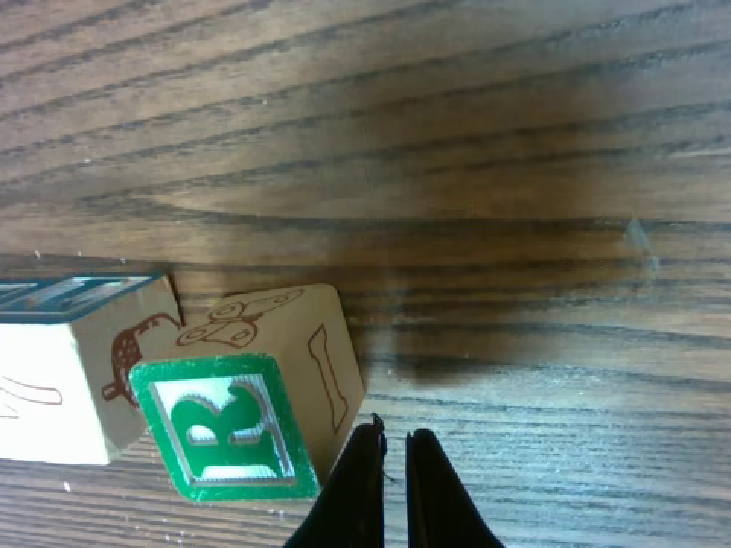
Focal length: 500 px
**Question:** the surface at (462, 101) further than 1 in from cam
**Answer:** yes

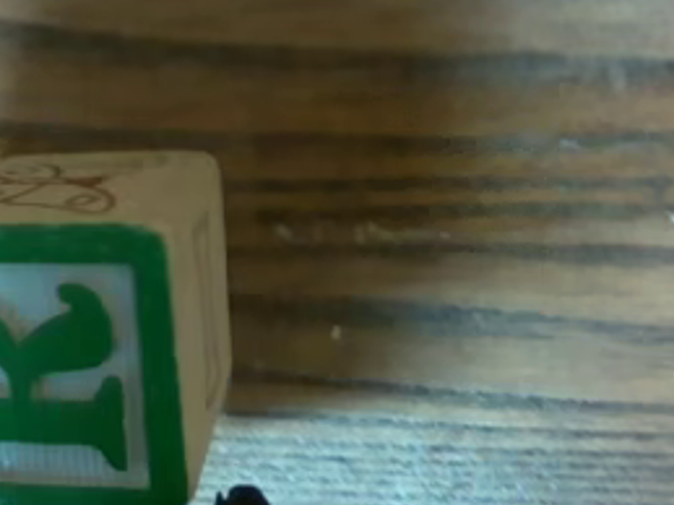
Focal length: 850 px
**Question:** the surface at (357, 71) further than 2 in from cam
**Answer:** yes

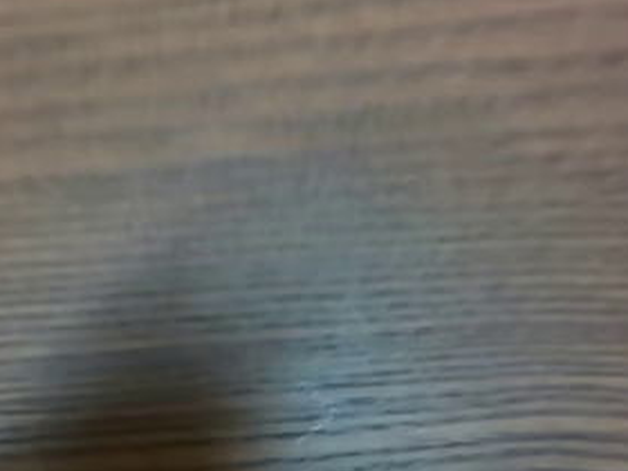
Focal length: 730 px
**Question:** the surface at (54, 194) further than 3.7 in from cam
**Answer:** yes

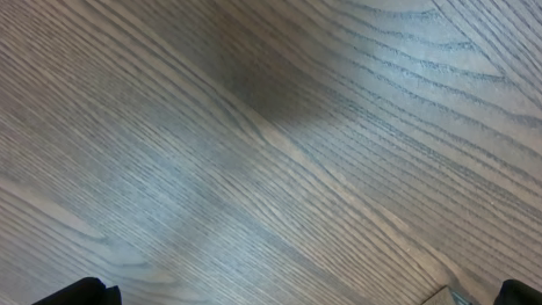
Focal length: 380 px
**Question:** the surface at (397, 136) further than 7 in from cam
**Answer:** yes

